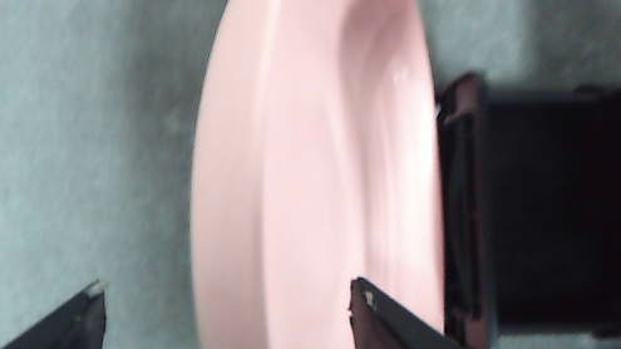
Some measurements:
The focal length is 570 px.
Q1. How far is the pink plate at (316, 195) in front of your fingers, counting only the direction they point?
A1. 108 mm.

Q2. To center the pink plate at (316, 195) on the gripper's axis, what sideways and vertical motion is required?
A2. Right: 34 mm, then down: 24 mm.

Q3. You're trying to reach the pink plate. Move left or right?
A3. Right.

